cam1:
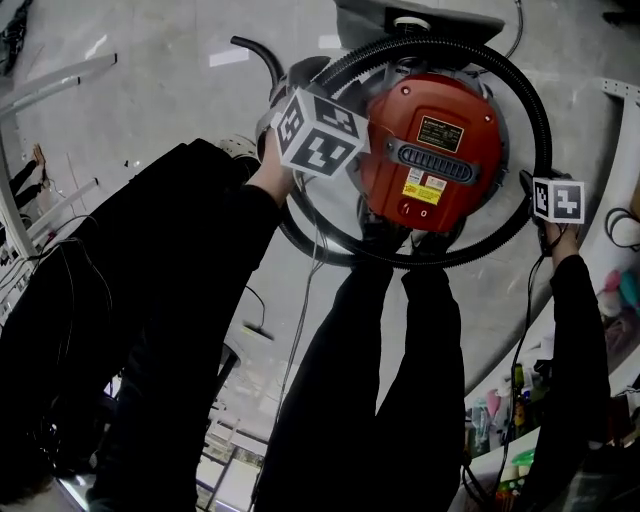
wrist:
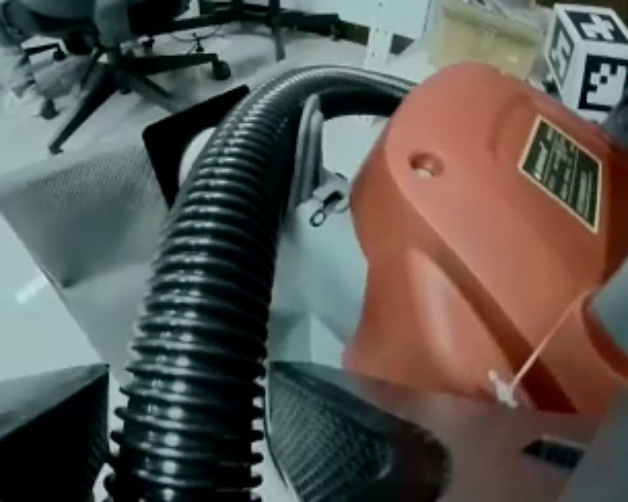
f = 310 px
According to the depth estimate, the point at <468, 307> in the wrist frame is 4 in from the camera.
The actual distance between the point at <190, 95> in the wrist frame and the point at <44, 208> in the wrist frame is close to 37 in.
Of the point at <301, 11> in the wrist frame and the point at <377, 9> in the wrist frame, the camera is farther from the point at <301, 11> in the wrist frame.
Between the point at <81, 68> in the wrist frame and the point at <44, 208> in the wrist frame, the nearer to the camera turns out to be the point at <44, 208> in the wrist frame.
